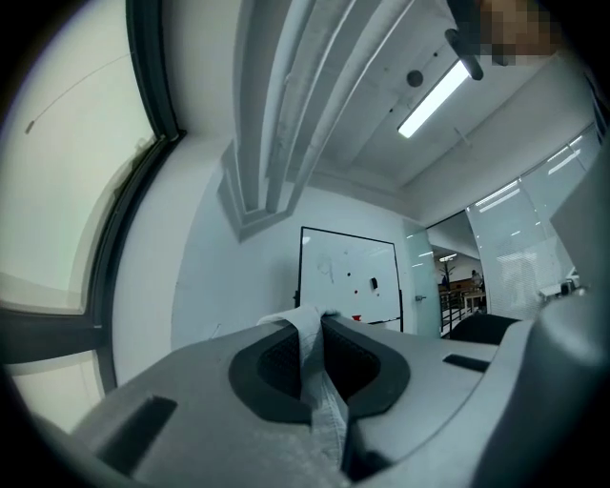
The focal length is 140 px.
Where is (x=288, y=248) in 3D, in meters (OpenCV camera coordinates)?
(-0.210, 0.049, 1.504)

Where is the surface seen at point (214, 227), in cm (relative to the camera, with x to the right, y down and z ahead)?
(-49.6, -8.7, 68.6)

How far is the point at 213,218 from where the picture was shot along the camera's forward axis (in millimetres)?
658

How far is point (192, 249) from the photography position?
1.306ft

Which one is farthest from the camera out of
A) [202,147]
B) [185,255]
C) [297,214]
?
[297,214]

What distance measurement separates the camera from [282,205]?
167.2cm

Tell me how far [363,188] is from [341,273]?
1741 mm

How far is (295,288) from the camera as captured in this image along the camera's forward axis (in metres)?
1.381

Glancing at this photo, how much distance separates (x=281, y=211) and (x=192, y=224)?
1297 millimetres

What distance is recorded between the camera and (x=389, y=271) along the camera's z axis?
147.9cm

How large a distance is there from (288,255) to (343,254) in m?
0.557

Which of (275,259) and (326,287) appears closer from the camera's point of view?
(326,287)

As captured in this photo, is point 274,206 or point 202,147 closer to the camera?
point 202,147

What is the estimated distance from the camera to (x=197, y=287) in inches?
18.55

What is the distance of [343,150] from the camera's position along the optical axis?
2.098m

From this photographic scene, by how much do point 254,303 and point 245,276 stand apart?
0.864 feet

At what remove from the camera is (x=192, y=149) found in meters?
0.457

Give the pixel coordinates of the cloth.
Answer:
[323, 386]
